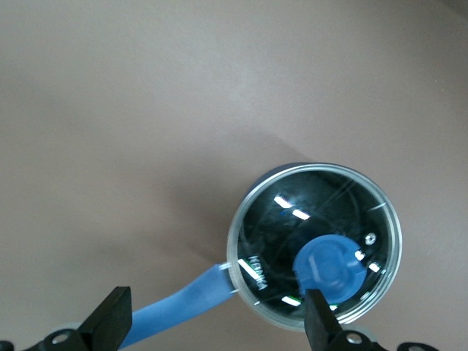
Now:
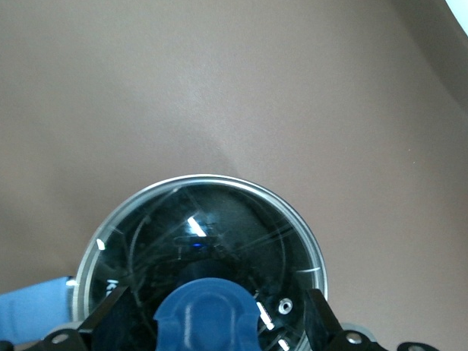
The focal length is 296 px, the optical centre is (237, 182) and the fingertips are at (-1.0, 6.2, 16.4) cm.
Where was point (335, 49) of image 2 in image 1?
[345, 21]
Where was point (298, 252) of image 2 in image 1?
[364, 196]
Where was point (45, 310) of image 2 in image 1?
[215, 286]
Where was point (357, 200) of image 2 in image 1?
[402, 140]
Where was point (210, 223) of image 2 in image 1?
[302, 201]
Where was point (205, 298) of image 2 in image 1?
[319, 249]
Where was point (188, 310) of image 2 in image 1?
[311, 259]
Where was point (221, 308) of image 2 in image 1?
[331, 252]
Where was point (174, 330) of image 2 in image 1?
[307, 273]
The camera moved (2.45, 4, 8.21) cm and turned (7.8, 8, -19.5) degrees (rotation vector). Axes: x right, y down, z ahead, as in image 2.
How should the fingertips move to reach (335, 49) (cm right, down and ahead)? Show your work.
Match in image 1: (345, 21)
Lens distortion: small
With the camera's turn undone = (345, 21) rotated by (-7.8, -8, 19.5) degrees = (332, 109)
Disparity in y = 109 - 49 = 60 px
Pixels from centre = 109 - 182 = -73 px
Depth = (focal length · move down - pixels from centre · move ahead) / disparity = (296 · 4 - (-73) · 8.21) / 60 = (1184 - (-599.33)) / 60 = 1783.33 / 60 = 29.7 cm
Right of the camera ≈ 9.9 cm
Down from the camera ≈ -13.5 cm
Offset = (right, down, depth) - fingertips = (9.9, -13.5, 29.7) - (-1.0, 6.2, 16.4) = (10.9, -19.7, 13.3) cm
Is that point where the fingertips would close? no
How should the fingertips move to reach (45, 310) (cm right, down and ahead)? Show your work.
Match in image 1: (215, 286)
Lens distortion: small
With the camera's turn undone = (215, 286) rotated by (-7.8, -8, 19.5) degrees = (127, 315)
Disparity in x = 127 - 45 = 82 px
Pixels from centre = 127 - 237 = -110 px
Depth = (focal length · move right - pixels from centre · move ahead) / disparity = (296 · 2.45 - (-110) · 8.21) / 82 = (725.2 - (-903.1)) / 82 = 1628.3 / 82 = 19.9 cm
Right of the camera ≈ -13.1 cm
Down from the camera ≈ 8.7 cm
Offset = (right, down, depth) - fingertips = (-13.1, 8.7, 19.9) - (-1.0, 6.2, 16.4) = (-12.1, 2.5, 3.5) cm
Is that point where the fingertips would close? no
